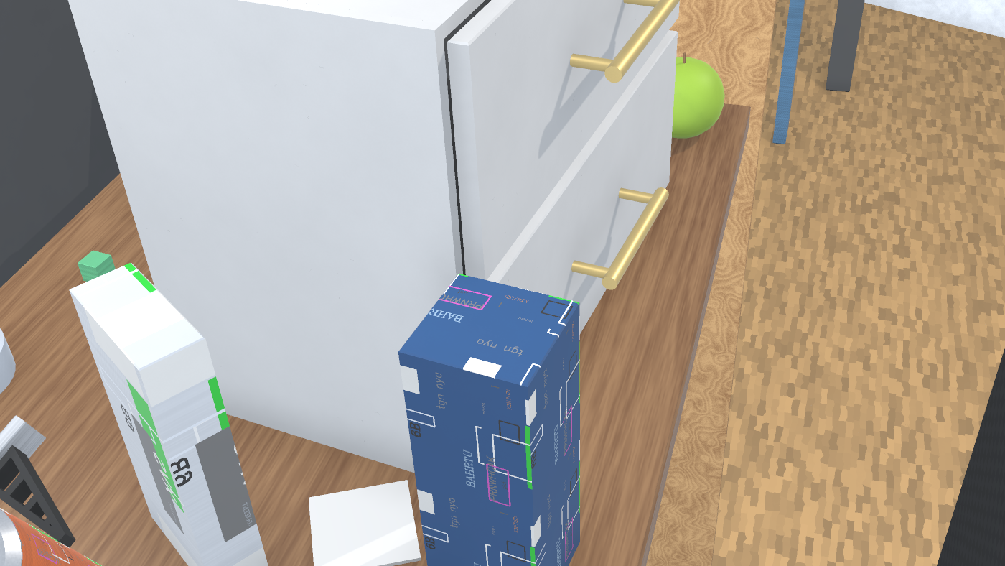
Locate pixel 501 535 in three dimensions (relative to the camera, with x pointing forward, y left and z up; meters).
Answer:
(0.593, 0.001, -0.136)

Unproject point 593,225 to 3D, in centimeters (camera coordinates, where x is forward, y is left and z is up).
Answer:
(79.1, -6.5, 4.2)

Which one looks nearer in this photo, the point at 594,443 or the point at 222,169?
the point at 222,169

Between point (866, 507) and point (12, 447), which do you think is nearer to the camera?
point (12, 447)

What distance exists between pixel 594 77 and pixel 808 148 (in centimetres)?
211.9

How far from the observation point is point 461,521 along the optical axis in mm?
601

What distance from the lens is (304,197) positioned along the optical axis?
0.622m

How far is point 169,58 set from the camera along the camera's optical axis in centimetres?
60.2

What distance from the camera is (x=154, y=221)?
690 mm

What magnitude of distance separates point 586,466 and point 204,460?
0.841ft

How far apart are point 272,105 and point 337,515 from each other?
26.9 centimetres

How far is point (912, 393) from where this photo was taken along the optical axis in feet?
6.620

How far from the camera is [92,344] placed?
24.02 inches

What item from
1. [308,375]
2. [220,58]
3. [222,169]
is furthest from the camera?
[308,375]

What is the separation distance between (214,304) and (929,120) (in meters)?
2.472

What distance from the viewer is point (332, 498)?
0.714m

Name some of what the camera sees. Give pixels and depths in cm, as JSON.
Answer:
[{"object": "tile", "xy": [364, 527], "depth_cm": 69.4}]

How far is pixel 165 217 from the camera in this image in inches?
26.93
